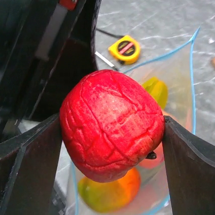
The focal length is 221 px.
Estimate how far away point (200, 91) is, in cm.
44.9
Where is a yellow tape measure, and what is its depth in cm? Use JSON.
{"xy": [125, 49], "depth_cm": 46.2}
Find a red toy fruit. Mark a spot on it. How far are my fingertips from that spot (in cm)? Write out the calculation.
Where the fingertips would meet: at (112, 119), depth ~ 14.9 cm
Red toy fruit: at (112, 124), depth ~ 11.5 cm
Ahead = object depth - fingertip depth = 11.5 - 14.9 = -3.4 cm
Right of the fingertips ~ 0.1 cm
Down from the fingertips ~ -0.2 cm
Straight-line distance = sqrt(ahead**2 + right**2 + down**2) = sqrt((-3.4)**2 + 0.1**2 + (-0.2)**2) = 3.4 cm
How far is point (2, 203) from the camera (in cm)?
7.1
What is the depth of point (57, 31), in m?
0.11
